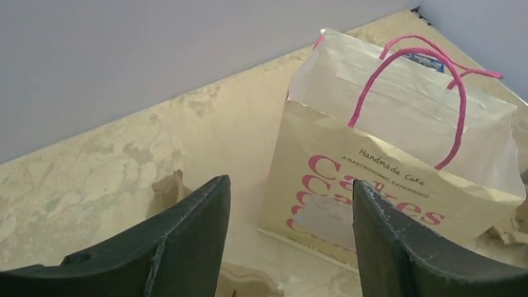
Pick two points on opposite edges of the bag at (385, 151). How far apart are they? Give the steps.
Actual size ≈ 20.8 cm
Edges: (280, 128), (521, 181)
Size in pixels = √((521 − 280)² + (181 − 128)²) = 247 px
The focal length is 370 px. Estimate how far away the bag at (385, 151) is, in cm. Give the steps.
Depth = focal length × actual size / size in pixels = 370 × 20.8 / 247 = 31.2 cm
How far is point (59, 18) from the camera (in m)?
0.42
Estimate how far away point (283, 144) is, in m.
0.35
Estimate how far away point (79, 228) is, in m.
0.47
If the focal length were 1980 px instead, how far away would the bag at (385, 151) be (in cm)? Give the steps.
Depth = focal length × actual size / size in pixels = 1980 × 20.8 / 247 = 166.7 cm
